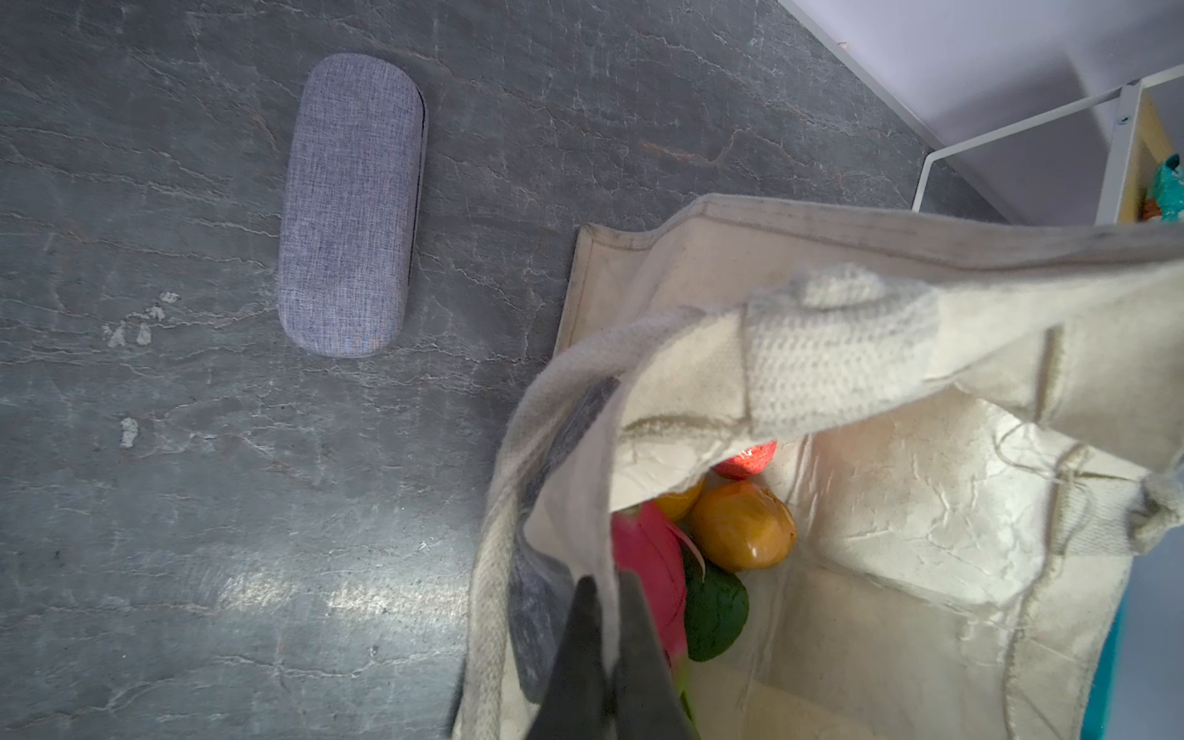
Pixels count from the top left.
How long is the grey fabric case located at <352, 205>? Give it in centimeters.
15.9
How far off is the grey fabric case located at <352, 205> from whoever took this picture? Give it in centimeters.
22.7
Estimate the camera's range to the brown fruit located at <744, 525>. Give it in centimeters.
26.0
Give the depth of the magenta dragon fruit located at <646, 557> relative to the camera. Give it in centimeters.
22.6
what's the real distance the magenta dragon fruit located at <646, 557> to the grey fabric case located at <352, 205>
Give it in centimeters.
24.1
